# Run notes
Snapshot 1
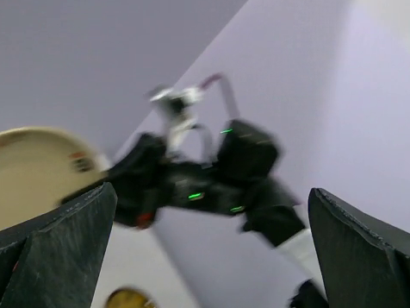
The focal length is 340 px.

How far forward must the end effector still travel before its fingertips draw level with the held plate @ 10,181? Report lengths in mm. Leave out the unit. 99
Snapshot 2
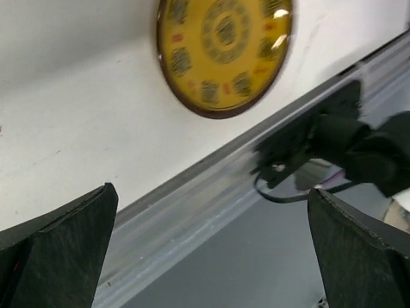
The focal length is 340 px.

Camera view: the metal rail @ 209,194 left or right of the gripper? left
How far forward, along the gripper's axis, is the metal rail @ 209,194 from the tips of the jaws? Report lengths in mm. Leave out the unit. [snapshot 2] 117
